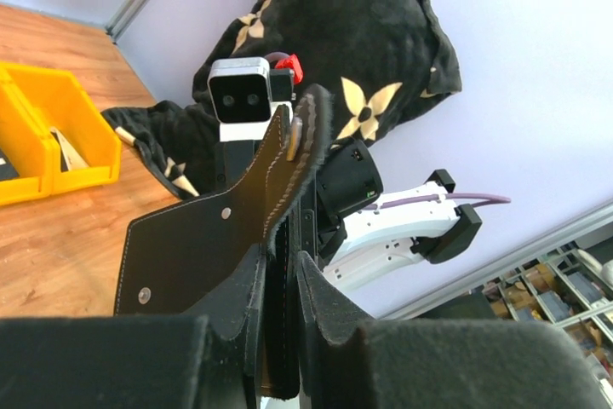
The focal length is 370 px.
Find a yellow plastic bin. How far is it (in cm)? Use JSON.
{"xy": [62, 110], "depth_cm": 58.4}
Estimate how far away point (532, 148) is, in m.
0.747
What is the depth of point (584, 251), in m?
4.525
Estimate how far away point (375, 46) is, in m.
0.636
